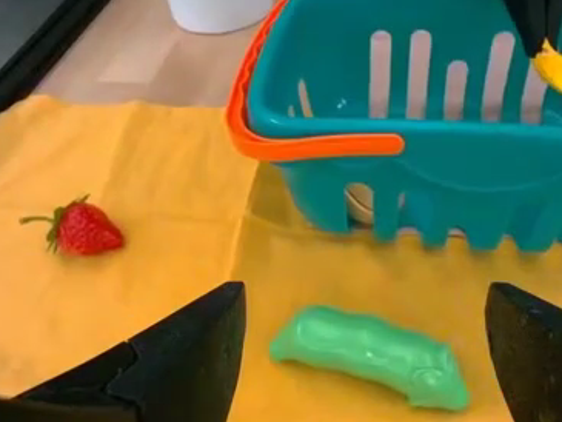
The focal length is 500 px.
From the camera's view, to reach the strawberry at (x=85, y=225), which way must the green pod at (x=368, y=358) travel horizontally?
Left.
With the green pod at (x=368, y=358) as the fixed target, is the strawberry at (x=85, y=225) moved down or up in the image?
Down.
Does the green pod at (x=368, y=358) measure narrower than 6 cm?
Yes.
